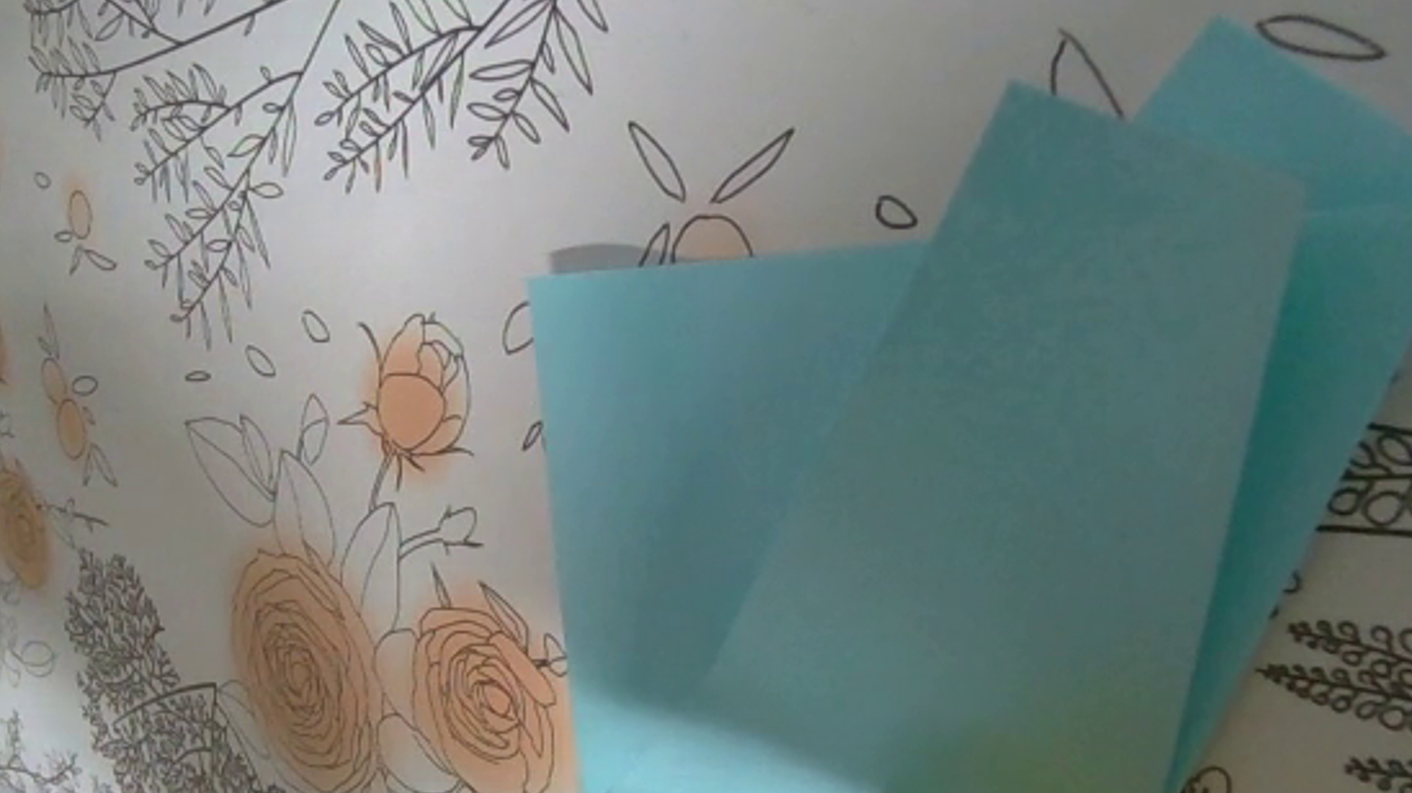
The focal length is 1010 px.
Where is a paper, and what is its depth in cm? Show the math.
Position in the image: (959, 619)
Edges: (769, 552), (1160, 782)
Size in the image = √((1160 - 769)² + (782 - 552)²) = 454 px
Real size ≈ 3.6 cm
Depth = focal length · real size / size in the image = 1010 · 3.6 / 454 = 8.0 cm
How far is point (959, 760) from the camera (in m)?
0.086
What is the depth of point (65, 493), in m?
0.197
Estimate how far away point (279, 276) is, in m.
0.137
